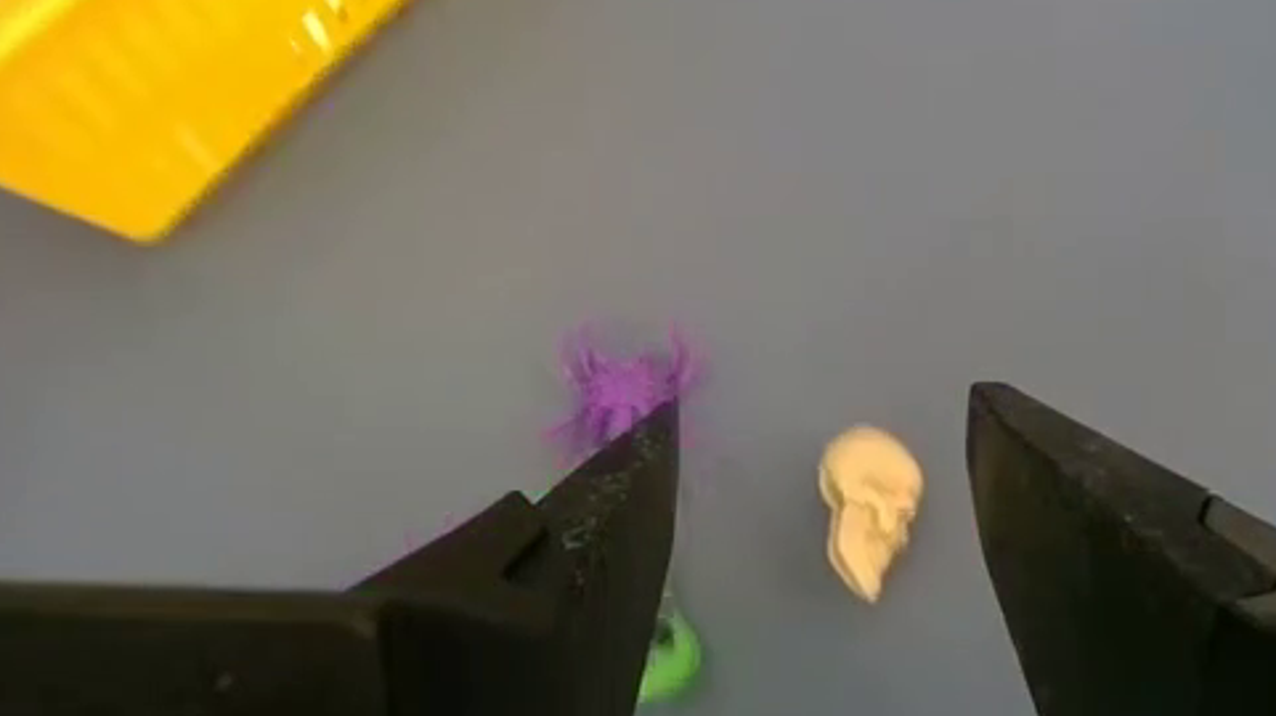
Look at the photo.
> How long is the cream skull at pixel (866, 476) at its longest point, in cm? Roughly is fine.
roughly 2 cm
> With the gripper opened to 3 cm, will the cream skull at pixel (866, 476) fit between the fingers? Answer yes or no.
yes
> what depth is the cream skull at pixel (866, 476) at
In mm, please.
roughly 132 mm
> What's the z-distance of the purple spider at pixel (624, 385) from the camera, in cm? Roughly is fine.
roughly 15 cm
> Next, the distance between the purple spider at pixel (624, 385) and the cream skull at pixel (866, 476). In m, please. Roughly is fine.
roughly 0.05 m
